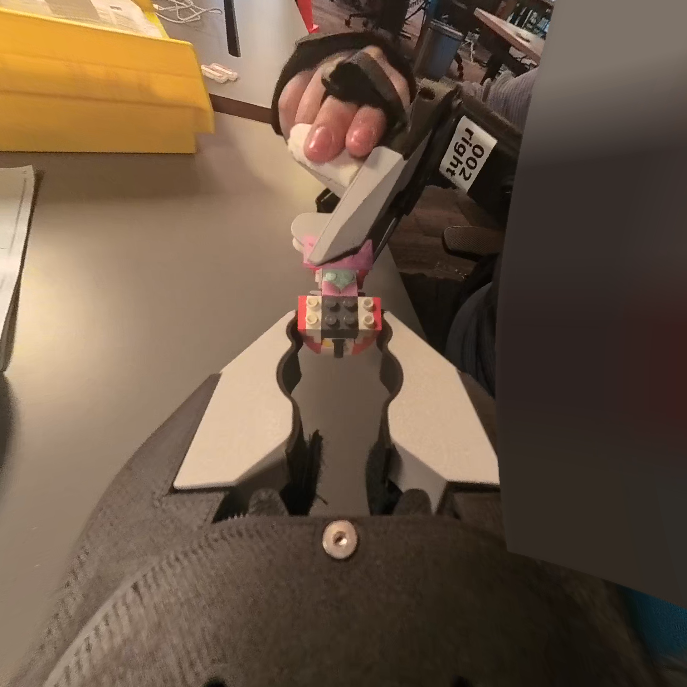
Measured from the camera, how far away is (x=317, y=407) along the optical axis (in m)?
0.220

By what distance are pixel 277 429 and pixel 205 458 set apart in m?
0.017

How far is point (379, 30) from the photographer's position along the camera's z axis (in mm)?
3164

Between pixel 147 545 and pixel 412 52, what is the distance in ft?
15.799

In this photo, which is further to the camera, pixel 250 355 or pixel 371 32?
pixel 371 32

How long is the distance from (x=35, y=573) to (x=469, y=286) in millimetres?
499

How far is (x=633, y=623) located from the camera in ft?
0.835

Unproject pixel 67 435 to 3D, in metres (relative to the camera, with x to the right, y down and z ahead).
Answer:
(-0.159, 0.053, 0.167)

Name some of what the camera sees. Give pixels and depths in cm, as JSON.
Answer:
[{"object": "open instruction booklet", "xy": [11, 241], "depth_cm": 21.4}, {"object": "yellow bin", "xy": [93, 74], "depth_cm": 23.5}, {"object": "table", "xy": [130, 260], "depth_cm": 23.7}, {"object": "small brick model", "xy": [340, 312], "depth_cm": 12.3}]

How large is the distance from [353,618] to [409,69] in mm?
254

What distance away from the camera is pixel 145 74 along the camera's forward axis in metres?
0.250

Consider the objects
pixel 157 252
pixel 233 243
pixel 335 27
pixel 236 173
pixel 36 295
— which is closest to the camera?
pixel 36 295

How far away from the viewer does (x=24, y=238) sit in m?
0.218

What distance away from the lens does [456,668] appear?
0.038m

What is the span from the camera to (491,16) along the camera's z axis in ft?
7.140

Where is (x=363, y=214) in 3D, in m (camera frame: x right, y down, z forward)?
(0.009, -0.057, 0.126)

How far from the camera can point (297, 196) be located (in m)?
0.350

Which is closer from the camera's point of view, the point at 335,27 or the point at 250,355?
the point at 250,355
